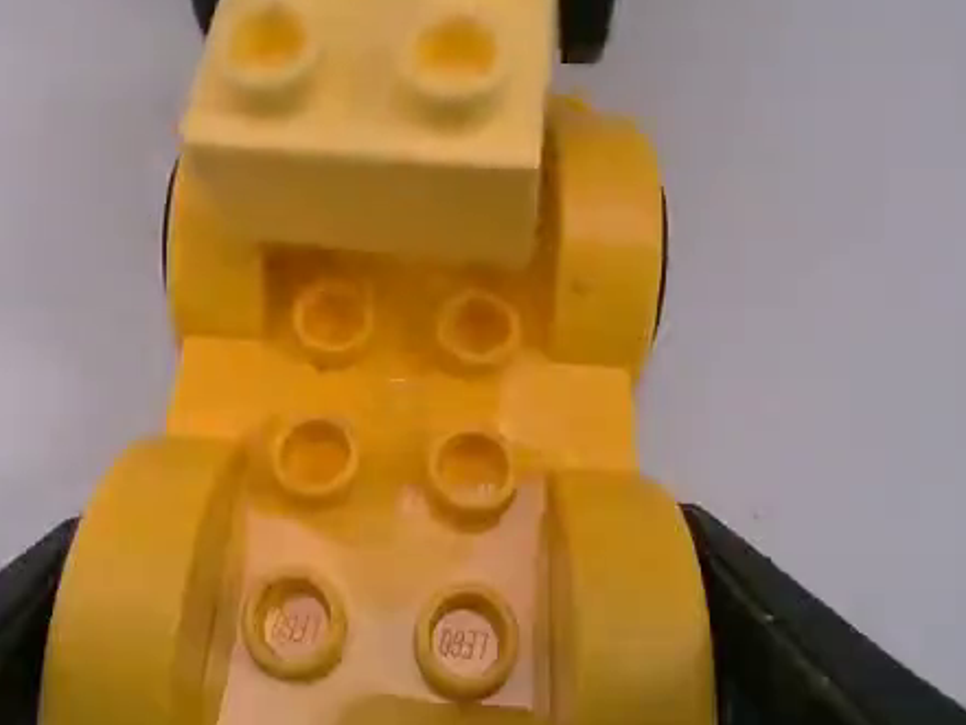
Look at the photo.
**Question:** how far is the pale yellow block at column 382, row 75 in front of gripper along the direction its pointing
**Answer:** about 7 mm

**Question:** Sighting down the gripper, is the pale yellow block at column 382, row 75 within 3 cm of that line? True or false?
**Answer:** false

